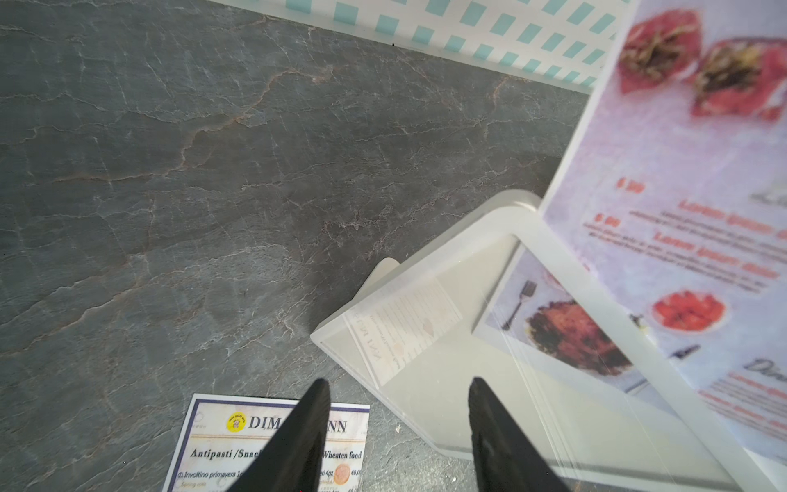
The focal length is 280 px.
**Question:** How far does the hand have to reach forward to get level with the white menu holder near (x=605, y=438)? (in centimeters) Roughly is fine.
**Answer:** 2 cm.

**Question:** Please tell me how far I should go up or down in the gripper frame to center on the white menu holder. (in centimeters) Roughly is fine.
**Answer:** Should be 6 cm down.

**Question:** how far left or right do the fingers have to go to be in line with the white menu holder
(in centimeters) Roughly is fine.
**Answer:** 11 cm right.

